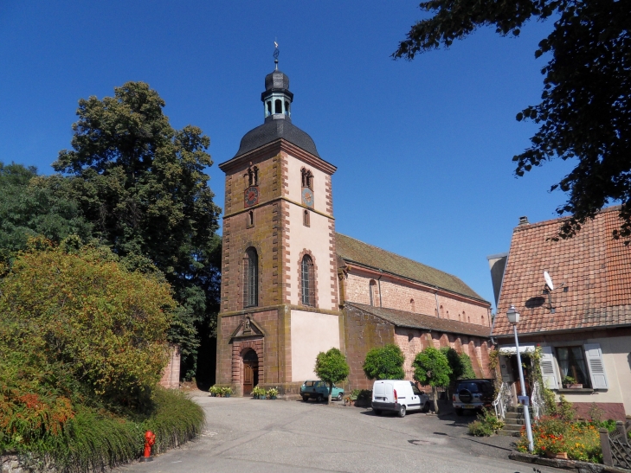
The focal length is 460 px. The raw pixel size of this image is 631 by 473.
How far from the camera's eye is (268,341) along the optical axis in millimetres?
24700

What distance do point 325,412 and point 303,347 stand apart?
18.6 ft

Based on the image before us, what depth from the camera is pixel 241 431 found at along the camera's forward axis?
566 inches

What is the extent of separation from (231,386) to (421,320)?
1373 centimetres

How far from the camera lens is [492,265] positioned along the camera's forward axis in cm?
2224

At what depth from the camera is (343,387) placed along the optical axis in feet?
83.6

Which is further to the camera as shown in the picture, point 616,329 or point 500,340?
point 500,340

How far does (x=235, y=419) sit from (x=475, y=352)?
2458 cm

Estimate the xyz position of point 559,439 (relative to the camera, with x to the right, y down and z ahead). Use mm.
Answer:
(5983, 4987, 11389)

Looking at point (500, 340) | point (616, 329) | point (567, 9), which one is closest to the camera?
point (567, 9)

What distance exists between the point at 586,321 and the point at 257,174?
19412mm

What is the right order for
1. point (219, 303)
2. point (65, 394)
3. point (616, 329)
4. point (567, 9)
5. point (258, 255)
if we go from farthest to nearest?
point (219, 303), point (258, 255), point (616, 329), point (65, 394), point (567, 9)

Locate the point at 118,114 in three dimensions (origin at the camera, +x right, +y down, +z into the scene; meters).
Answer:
(-11.50, -7.11, 27.04)

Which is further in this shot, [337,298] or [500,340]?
[337,298]

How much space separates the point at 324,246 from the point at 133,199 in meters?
11.6

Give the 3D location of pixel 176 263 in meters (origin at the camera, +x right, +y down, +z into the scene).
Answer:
(-8.72, 1.68, 29.02)

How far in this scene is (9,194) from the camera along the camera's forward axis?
2314 cm

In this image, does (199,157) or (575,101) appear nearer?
(575,101)

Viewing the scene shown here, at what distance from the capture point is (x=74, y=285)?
35.4 ft

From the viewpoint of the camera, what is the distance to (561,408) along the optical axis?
1452 centimetres

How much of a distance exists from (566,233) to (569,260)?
9429 millimetres

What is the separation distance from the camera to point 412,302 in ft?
116

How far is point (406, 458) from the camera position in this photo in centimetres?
1108
